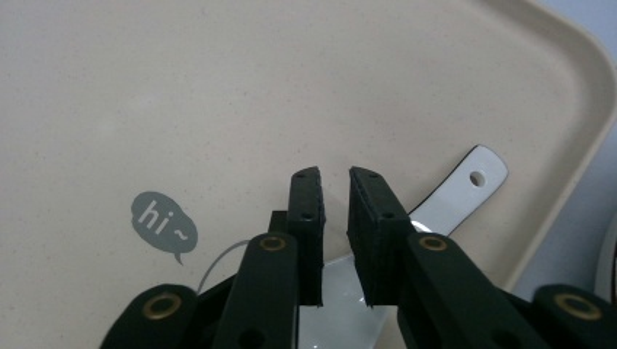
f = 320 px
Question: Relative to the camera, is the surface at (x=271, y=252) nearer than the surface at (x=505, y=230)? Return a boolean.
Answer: True

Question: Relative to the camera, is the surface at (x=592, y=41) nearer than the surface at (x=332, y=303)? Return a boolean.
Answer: False

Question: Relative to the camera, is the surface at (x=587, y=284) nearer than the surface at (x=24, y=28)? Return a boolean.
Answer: True

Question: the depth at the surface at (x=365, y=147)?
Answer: Around 0.133 m.

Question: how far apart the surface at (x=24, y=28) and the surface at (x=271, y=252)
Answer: Around 0.178 m.

